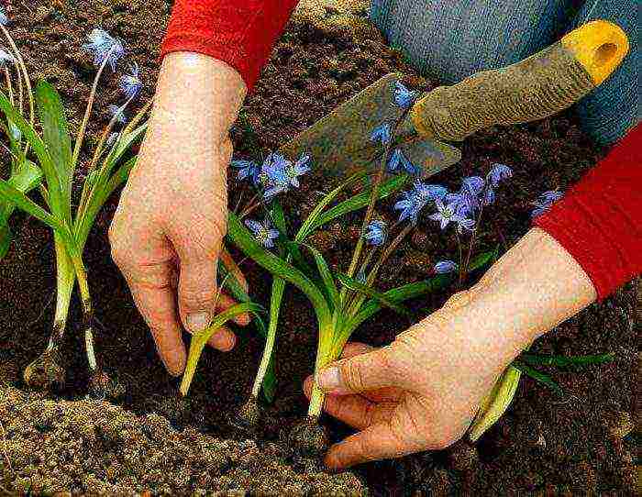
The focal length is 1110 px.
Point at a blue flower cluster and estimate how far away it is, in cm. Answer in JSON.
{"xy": [453, 201], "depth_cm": 74.4}
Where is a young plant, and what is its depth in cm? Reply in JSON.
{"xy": [363, 269], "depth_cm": 73.9}
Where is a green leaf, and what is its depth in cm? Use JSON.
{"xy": [56, 137], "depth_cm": 70.9}
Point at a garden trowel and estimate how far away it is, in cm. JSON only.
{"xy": [462, 105], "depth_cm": 66.7}
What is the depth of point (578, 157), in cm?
84.2
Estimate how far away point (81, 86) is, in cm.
81.9
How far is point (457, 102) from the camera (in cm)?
67.0
